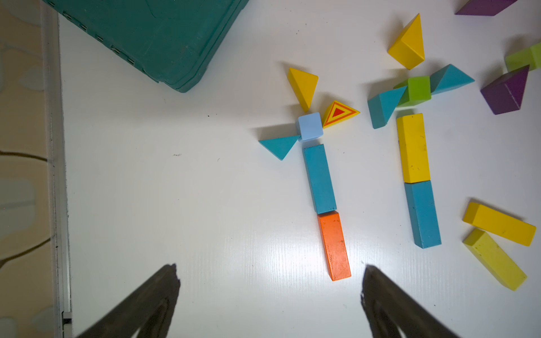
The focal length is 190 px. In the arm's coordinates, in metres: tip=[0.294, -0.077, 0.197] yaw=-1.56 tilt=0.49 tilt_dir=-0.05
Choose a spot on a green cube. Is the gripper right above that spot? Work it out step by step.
Green cube: at (418, 94)
Going straight down, the gripper lands at: (266, 207)
Offset right in the image ~ 0.203 m
Offset up in the image ~ 0.145 m
Image right, in the arm's axes = (cos(yaw), sin(yaw)) = (cos(-1.56), sin(-1.56)) = (0.011, -1.000)
Image up, in the arm's axes = (-sin(yaw), cos(yaw)) = (1.000, 0.011)
Move = offset right * image right + offset up * image up = 0.203 * (0.011, -1.000) + 0.145 * (1.000, 0.011) = (0.147, -0.201) m
New position = tip + move = (0.294, -0.077) + (0.147, -0.201) = (0.441, -0.278) m
Distance to move = sqrt(0.147**2 + (-0.201)**2) = 0.249 m
Lined up (within 0.02 m)? 0.249 >= 0.02, so no
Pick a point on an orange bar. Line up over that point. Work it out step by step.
Orange bar: at (329, 220)
Going straight down, the gripper lands at: (266, 207)
Offset right in the image ~ 0.090 m
Offset up in the image ~ -0.015 m
Image right, in the arm's axes = (cos(yaw), sin(yaw)) = (cos(-1.56), sin(-1.56)) = (0.011, -1.000)
Image up, in the arm's axes = (-sin(yaw), cos(yaw)) = (1.000, 0.011)
Move = offset right * image right + offset up * image up = 0.090 * (0.011, -1.000) + (-0.015) * (1.000, 0.011) = (-0.014, -0.090) m
New position = tip + move = (0.294, -0.077) + (-0.014, -0.090) = (0.280, -0.167) m
Distance to move = sqrt((-0.014)**2 + (-0.090)**2) = 0.091 m
Lined up already (within 0.02 m)? 0.091 >= 0.02, so no
